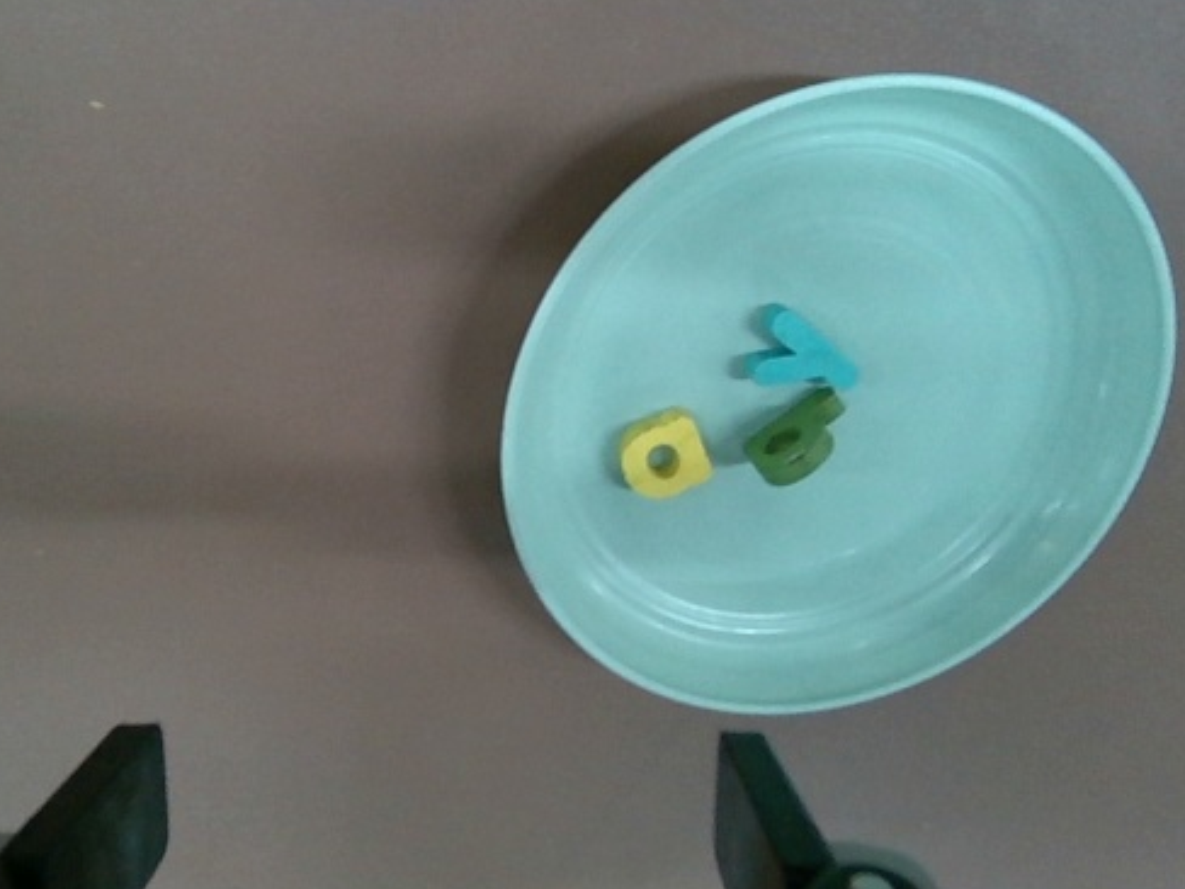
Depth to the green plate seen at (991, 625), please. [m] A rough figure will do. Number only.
0.31

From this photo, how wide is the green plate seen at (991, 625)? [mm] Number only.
195

